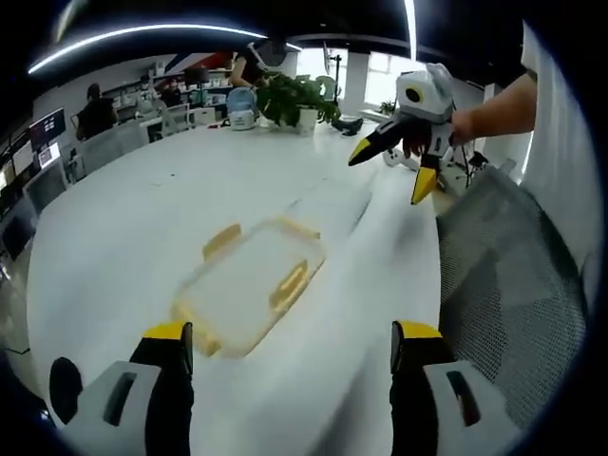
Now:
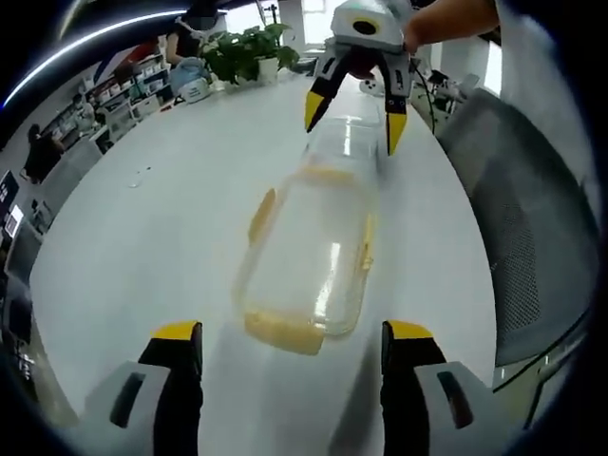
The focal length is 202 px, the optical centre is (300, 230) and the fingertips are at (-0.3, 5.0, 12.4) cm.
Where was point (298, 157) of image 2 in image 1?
[284, 207]
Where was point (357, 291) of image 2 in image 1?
[263, 325]
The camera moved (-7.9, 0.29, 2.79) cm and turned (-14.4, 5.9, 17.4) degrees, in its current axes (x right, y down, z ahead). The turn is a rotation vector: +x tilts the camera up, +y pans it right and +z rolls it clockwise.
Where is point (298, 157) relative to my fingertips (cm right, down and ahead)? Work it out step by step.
Match in image 1: (284, 207)
Lens distortion: small
With the camera's turn undone = (284, 207) rotated by (14.4, -5.9, -17.4) degrees = (247, 163)
Shift in x = 247 - 298 = -51 px
Pixels from centre = 247 - 300 = -53 px
Depth = (focal length * move right - pixels from centre * move ahead) / shift = (202 * (-7.9) - (-53) * 2.79) / (-51) = (-1595.8 - (-147.87)) / (-51) = -1447.93 / (-51) = 28.4 cm
Right of the camera ≈ -0.3 cm
Down from the camera ≈ -10.7 cm
Offset = (right, down, depth) - fingertips = (-0.3, -10.7, 28.4) - (-0.3, 5.0, 12.4) = (0.0, -15.7, 16.0) cm
Between the fingers? no
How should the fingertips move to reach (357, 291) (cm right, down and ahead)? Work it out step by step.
Match in image 1: (263, 325)
Lens distortion: small
With the camera's turn undone = (263, 325) rotated by (14.4, -5.9, -17.4) degrees = (266, 279)
Shift in x = 266 - 357 = -91 px
Pixels from centre = 266 - 300 = -34 px
Depth = (focal length * move right - pixels from centre * move ahead) / shift = (202 * (-7.9) - (-34) * 2.79) / (-91) = (-1595.8 - (-94.86)) / (-91) = -1500.94 / (-91) = 16.5 cm
Right of the camera ≈ 5.0 cm
Down from the camera ≈ 5.3 cm
Offset = (right, down, depth) - fingertips = (5.0, 5.3, 16.5) - (-0.3, 5.0, 12.4) = (5.3, 0.3, 4.1) cm
Between the fingers? no
